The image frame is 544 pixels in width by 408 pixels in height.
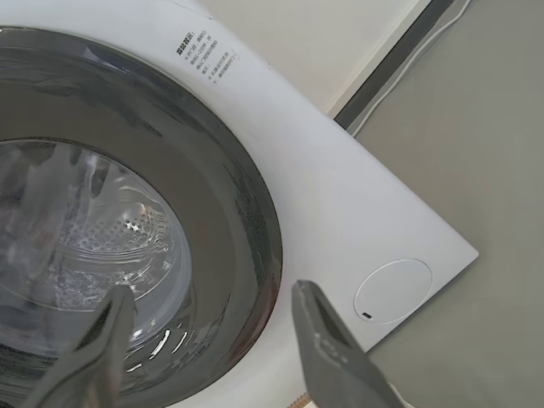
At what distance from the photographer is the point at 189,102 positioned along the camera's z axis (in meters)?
0.32

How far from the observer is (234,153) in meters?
0.34

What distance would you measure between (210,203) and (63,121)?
15.1 cm

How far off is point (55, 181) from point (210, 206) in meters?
0.17

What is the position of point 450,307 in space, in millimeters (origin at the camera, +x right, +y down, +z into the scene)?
(245, 145, 588)

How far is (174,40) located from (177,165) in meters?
0.10

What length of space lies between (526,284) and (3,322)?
633 millimetres

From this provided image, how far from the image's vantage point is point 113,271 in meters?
0.46

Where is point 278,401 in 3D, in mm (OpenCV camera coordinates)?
(10, 294, 581)

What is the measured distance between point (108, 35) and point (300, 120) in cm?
18.5

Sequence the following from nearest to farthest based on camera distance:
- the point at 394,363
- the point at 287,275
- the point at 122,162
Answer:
the point at 122,162 < the point at 287,275 < the point at 394,363

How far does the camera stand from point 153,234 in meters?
0.45

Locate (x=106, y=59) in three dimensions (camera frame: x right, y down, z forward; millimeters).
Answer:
(-126, -111, 293)

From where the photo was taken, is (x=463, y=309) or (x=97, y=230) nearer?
(x=97, y=230)

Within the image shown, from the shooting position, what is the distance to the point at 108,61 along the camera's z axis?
0.29 m

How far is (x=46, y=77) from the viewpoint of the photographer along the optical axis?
0.29m

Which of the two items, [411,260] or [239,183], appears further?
[411,260]

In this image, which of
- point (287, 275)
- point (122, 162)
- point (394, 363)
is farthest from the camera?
point (394, 363)

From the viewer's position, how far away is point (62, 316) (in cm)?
46.8

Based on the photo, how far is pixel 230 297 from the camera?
0.45m

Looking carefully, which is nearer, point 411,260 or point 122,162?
point 122,162

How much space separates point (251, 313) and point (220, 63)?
27.1 centimetres

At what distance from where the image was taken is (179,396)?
49.8 cm
